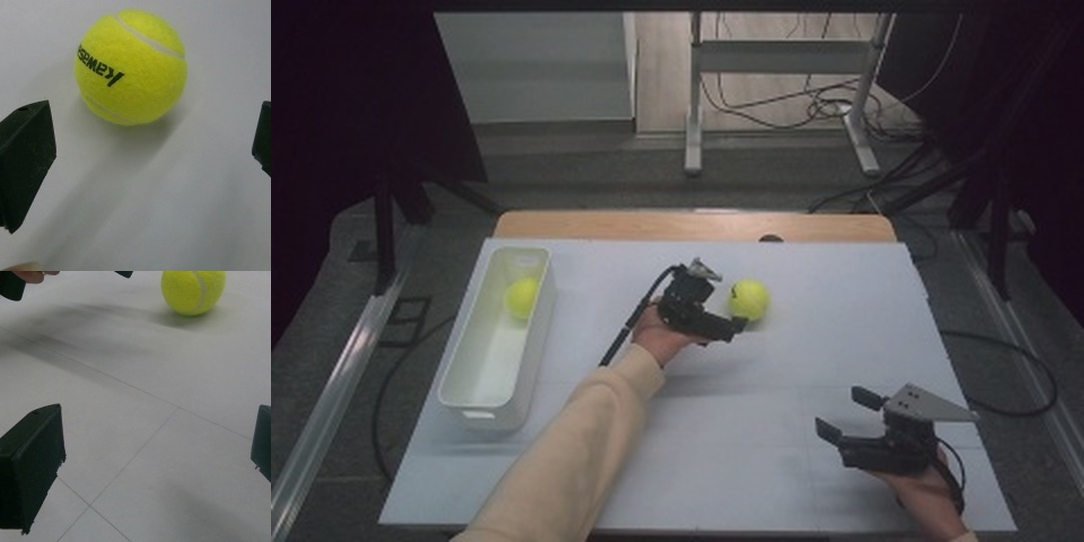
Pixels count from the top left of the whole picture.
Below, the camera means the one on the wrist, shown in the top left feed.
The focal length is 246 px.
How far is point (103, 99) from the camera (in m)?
0.128
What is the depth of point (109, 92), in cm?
12.4
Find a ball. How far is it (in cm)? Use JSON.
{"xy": [130, 67], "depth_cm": 11.8}
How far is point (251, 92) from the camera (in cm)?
20.2
